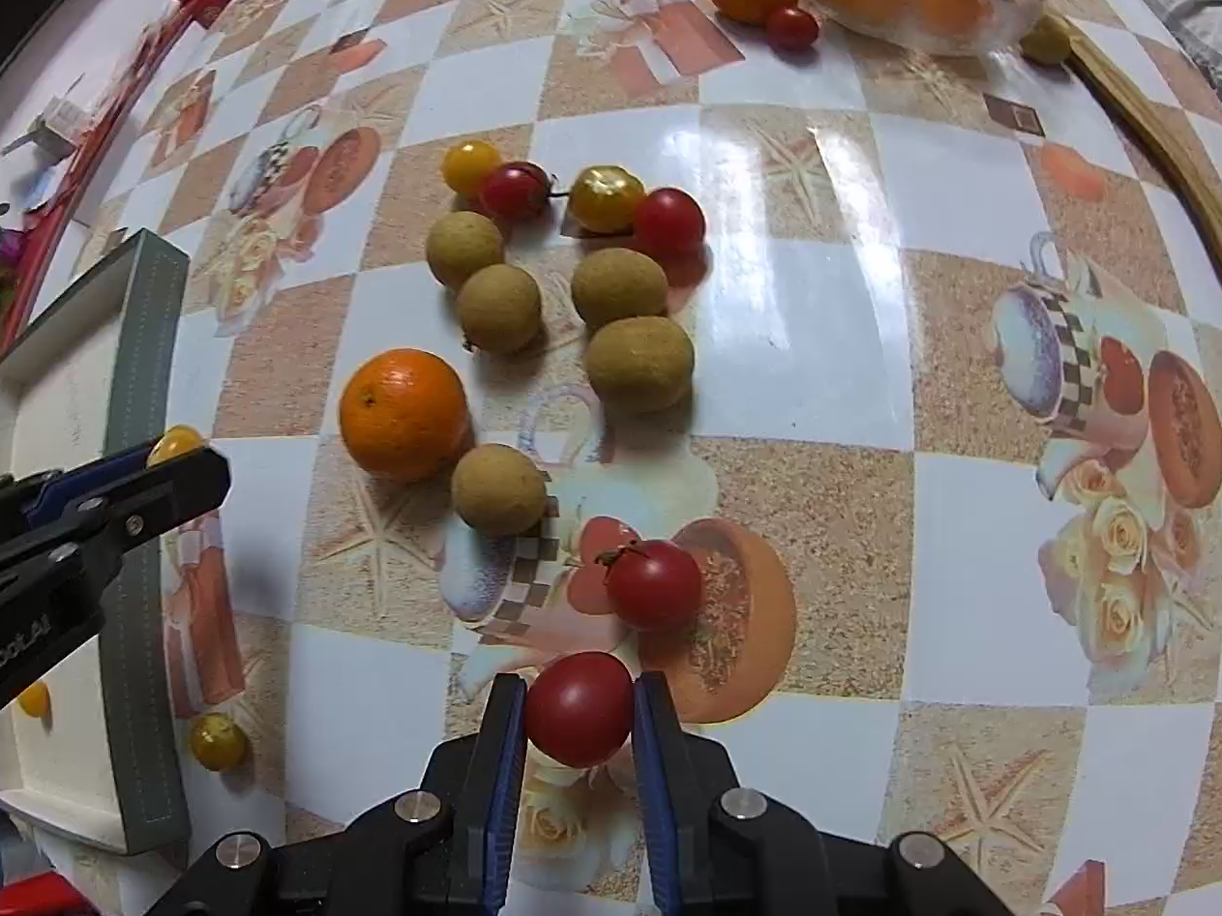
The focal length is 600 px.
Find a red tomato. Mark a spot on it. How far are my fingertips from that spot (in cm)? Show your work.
Where the fingertips would meet: pixel (580, 707), depth ≈ 12.9 cm
Red tomato: pixel (579, 707), depth ≈ 11.1 cm
Forward = object depth − fingertip depth = 11.1 − 12.9 = -1.8 cm
Right of the fingertips ≈ -0.1 cm
Down from the fingertips ≈ -0.5 cm
Distance = √(forward² + right² + down²) = √((-1.8)² + (-0.1)² + (-0.5)²) = 1.9 cm
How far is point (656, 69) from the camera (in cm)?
18.0
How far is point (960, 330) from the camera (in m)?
0.14
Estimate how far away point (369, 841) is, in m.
0.06
